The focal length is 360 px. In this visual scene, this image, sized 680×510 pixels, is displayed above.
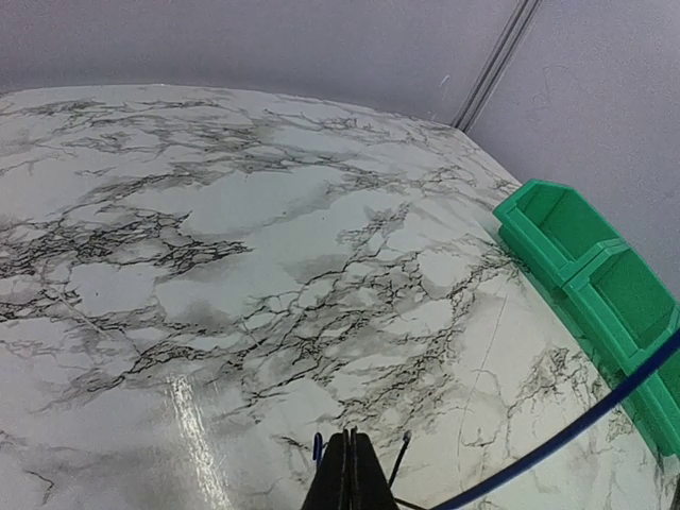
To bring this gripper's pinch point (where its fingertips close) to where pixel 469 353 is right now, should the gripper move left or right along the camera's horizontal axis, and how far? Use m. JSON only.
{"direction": "right", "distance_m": 0.090}

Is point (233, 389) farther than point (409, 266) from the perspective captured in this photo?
No

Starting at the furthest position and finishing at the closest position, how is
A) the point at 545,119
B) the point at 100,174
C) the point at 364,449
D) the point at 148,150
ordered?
the point at 545,119 → the point at 148,150 → the point at 100,174 → the point at 364,449

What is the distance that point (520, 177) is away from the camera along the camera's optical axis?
675mm

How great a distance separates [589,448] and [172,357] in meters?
0.311

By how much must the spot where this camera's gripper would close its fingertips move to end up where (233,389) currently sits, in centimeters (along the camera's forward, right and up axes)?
(7.9, -6.0, -1.3)

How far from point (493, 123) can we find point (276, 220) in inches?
24.90

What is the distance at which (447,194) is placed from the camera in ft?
1.426

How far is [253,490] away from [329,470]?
9.7 cm

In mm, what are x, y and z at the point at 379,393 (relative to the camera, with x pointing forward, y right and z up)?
(203, 20, -78)

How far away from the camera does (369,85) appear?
58.8 cm

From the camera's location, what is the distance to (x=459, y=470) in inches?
7.09

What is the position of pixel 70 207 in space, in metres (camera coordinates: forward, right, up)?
(0.208, -0.202, 0.040)

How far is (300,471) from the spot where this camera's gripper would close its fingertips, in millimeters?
81

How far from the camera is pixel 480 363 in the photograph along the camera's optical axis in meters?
0.248

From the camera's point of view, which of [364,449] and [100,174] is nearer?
[364,449]

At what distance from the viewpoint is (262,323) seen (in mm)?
209

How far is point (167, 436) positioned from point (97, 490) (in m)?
0.045

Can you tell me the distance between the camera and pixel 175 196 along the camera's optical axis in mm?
257

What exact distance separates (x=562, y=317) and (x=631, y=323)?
0.551 ft

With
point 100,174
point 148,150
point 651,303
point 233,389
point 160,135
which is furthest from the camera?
point 651,303

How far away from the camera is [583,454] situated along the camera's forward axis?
21.5 centimetres

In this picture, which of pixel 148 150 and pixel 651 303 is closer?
pixel 148 150

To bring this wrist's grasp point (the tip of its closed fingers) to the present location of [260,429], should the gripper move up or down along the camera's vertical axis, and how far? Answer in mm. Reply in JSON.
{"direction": "down", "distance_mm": 30}

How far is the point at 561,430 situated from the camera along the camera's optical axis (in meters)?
0.221

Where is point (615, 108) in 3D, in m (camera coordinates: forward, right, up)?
(0.482, 0.486, 0.277)

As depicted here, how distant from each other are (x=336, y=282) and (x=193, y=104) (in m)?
0.297
